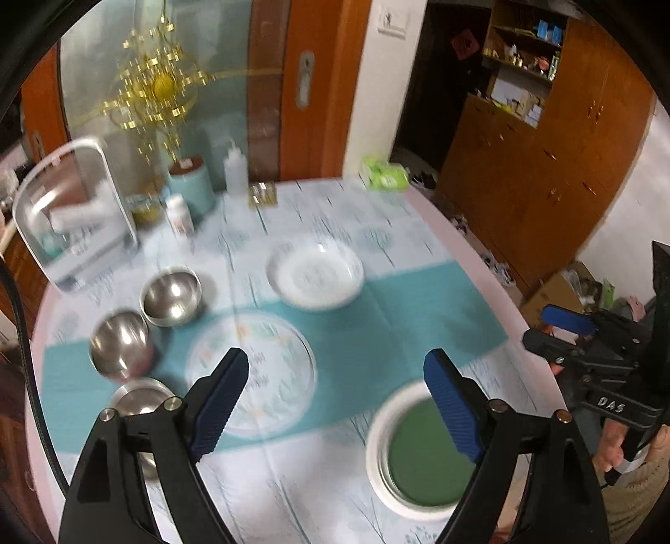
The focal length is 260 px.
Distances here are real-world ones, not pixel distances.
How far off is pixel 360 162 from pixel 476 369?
65.5 cm

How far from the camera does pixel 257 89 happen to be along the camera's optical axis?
491 mm

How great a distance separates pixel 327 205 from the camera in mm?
636

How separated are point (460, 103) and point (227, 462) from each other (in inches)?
119.14

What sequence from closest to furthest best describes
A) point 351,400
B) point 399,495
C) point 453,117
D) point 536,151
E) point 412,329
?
point 399,495 < point 351,400 < point 412,329 < point 536,151 < point 453,117

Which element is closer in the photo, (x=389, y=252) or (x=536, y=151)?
(x=389, y=252)

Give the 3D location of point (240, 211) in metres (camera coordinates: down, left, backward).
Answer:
(-0.176, 0.227, -0.583)

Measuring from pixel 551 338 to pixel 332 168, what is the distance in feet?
2.361

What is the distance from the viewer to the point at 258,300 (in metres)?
0.439

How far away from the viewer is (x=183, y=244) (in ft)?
1.632

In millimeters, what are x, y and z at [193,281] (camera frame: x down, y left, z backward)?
(-4, 233, -384)

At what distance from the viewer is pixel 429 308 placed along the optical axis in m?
0.475

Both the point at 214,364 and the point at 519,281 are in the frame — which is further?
the point at 519,281

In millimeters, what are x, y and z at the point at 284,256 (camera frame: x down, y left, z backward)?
(-53, 95, -496)

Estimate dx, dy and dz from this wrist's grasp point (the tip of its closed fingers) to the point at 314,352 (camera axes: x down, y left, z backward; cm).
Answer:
(7.2, 2.9, -26.4)

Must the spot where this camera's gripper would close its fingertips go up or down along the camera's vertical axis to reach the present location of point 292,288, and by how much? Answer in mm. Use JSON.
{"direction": "up", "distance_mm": 27}

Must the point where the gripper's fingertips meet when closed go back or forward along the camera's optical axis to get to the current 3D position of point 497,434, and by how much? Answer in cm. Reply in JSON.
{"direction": "back", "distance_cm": 7.2}

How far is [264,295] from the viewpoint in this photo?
44.8 centimetres

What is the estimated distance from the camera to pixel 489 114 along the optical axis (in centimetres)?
136.9

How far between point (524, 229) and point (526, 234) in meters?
0.036

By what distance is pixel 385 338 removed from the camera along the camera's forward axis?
0.424 meters

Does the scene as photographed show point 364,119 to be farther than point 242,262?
Yes

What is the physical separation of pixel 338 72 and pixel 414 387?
2.308ft

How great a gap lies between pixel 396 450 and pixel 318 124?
74.0cm

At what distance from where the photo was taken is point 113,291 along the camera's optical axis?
0.395m

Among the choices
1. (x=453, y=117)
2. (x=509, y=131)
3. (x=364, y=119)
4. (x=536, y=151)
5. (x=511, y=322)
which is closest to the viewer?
(x=511, y=322)

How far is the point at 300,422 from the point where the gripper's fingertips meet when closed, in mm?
254
